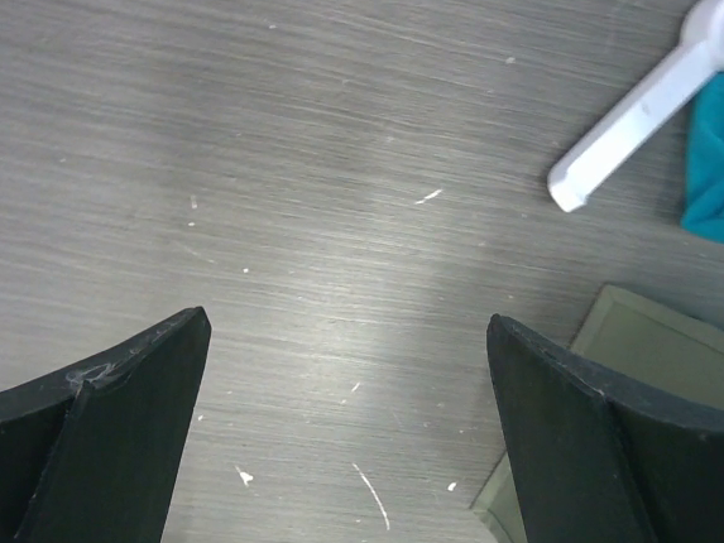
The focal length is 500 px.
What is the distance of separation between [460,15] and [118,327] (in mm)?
367

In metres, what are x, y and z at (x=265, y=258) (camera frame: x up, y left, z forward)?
(0.011, 0.078, 0.399)

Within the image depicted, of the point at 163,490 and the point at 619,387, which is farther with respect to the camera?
the point at 163,490

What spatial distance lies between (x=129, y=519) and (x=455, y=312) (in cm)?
35.3

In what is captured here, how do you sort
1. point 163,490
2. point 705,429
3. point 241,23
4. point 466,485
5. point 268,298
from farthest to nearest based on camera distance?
point 466,485 > point 268,298 > point 241,23 > point 163,490 > point 705,429

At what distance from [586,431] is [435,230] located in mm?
327

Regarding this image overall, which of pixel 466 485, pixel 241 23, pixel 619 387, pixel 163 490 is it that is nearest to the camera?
pixel 619 387

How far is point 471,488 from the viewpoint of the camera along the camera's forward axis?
46.7 cm

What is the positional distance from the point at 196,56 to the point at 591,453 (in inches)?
14.69

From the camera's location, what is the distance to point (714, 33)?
0.368 meters

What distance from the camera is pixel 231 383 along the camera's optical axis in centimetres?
41.9

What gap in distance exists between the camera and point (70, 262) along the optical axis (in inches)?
15.11

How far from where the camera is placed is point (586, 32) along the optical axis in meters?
0.388

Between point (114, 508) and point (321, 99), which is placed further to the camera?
point (321, 99)

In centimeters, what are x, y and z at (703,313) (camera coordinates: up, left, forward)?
(-3.9, -31.1, 45.2)

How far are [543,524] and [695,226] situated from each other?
0.366 meters

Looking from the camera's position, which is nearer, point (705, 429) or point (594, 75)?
point (705, 429)

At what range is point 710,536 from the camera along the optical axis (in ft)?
0.206

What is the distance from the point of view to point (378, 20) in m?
0.370

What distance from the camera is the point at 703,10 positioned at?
374mm

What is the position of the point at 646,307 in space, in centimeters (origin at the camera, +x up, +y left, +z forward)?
(-2.9, -23.3, 40.6)

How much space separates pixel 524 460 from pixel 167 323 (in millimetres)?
97

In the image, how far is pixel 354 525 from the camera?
18.23 inches
